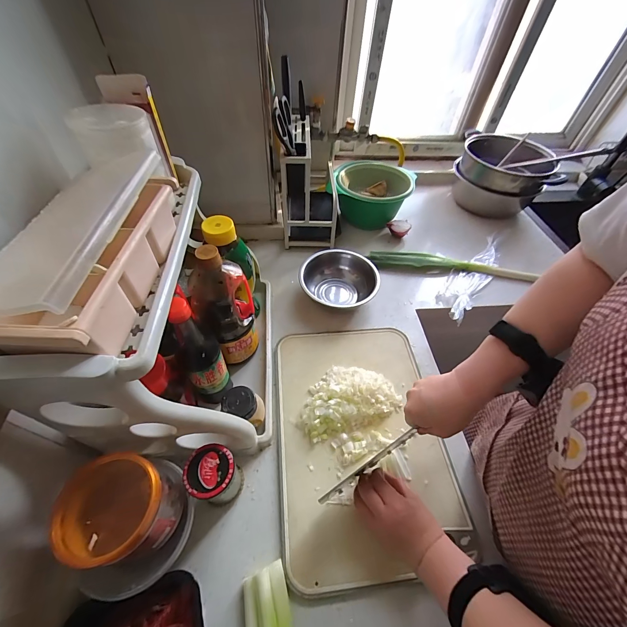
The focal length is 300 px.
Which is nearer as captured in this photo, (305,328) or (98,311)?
(98,311)

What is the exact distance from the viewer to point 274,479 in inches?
19.16

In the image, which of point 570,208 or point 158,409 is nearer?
point 158,409

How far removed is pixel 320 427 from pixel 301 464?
0.214 ft

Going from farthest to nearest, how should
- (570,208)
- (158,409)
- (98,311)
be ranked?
(570,208) > (158,409) > (98,311)

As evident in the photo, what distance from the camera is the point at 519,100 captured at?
49.02 inches

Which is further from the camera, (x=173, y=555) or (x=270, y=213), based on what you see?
(x=270, y=213)

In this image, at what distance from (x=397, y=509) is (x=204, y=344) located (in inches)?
13.79

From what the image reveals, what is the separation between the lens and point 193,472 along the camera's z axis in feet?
1.26

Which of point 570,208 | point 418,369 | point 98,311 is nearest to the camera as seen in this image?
point 98,311

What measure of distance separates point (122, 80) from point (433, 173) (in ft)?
3.23

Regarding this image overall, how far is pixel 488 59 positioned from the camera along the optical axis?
0.98 m

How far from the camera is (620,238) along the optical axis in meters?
0.29

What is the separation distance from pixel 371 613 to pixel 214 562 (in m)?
0.22

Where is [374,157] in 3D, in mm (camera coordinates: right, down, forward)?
(232, -590, 1126)

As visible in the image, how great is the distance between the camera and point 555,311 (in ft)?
1.11

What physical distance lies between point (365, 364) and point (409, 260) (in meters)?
0.33

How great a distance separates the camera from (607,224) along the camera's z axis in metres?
0.31

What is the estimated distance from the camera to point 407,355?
2.050 feet

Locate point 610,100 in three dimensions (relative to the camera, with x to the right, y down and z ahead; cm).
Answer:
(107.9, -77.4, 108.1)

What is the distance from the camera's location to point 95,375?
9.99 inches

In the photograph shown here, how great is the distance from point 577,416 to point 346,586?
0.38 m

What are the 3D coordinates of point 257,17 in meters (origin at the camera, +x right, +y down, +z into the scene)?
(-0.105, -0.551, 0.553)
